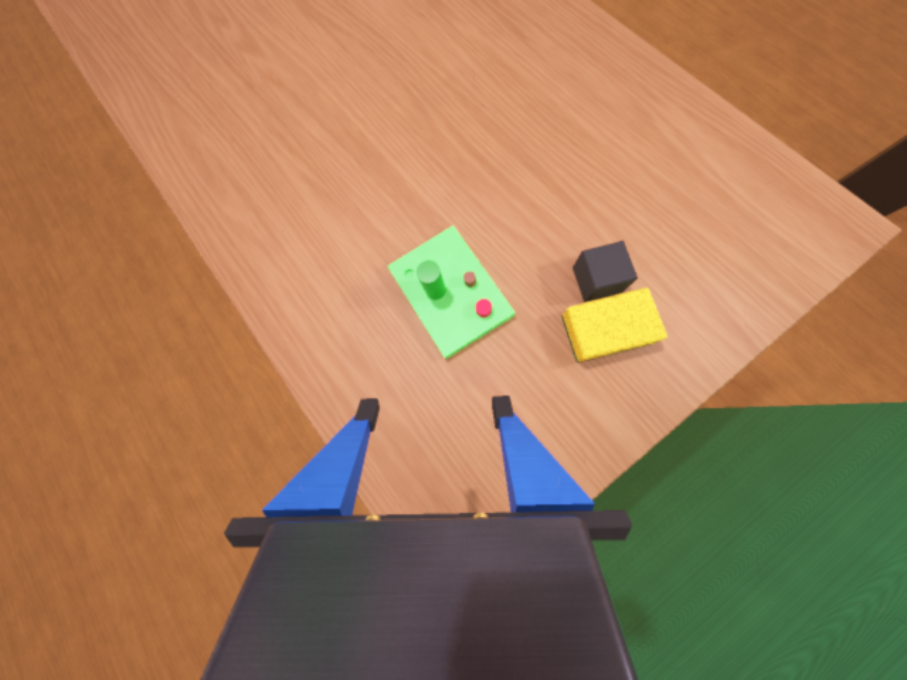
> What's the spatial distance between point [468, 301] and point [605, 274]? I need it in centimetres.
15
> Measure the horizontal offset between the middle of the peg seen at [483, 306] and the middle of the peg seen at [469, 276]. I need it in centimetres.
4
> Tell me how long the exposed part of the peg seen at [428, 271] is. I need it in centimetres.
5
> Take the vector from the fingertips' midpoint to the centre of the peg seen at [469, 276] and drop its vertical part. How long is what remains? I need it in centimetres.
15
